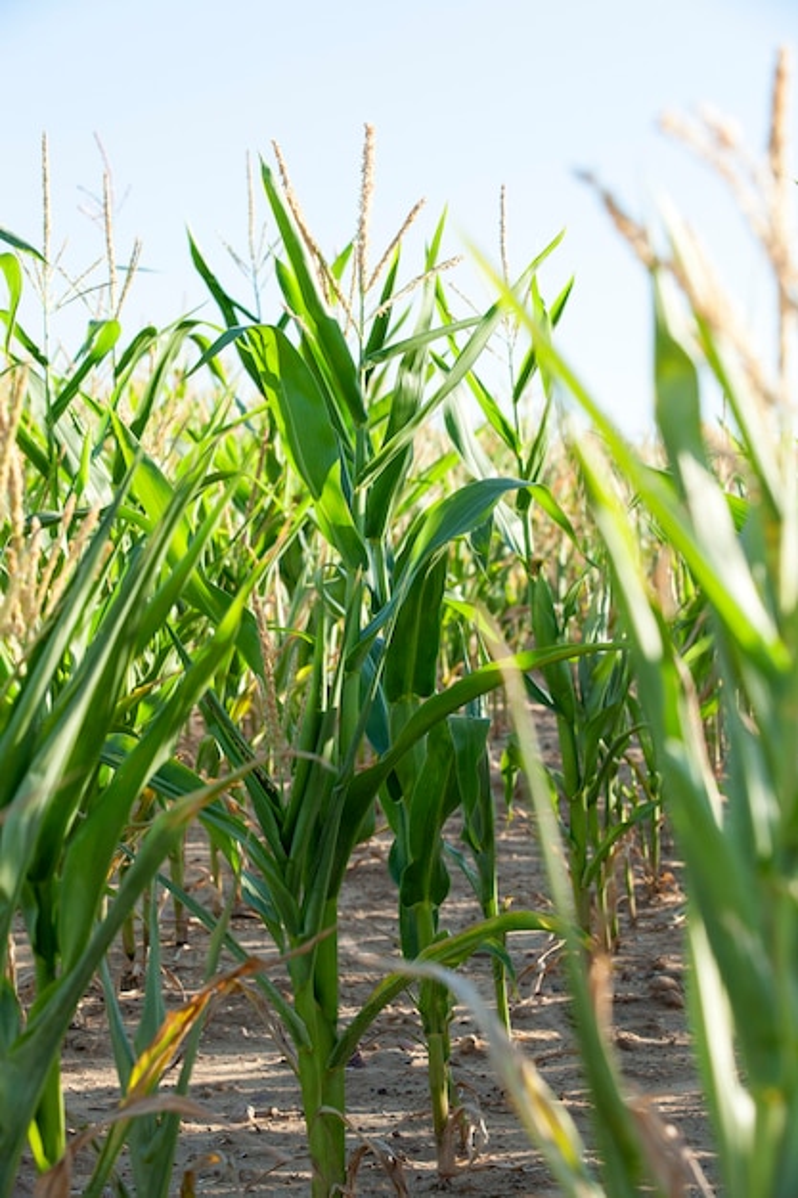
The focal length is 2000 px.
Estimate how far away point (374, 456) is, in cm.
346.4
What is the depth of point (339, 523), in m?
3.423
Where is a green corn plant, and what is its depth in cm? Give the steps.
Location: (353, 642)
Edge pixels: (337, 1185), (360, 236)
Size in the image = √((360 - 337)² + (1185 - 236)²) = 949 px
Real size ≈ 163.3 cm
Depth = focal length · real size / size in the image = 2000 · 163.3 / 949 = 344.2 cm
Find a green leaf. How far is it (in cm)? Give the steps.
Location: (309, 437)
Edge pixels: (265, 326), (358, 567)
Size in the image = √((358 - 265)² + (567 - 326)²) = 258 px
Real size ≈ 44.5 cm
Depth = focal length · real size / size in the image = 2000 · 44.5 / 258 = 345.0 cm
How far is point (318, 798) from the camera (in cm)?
320.6
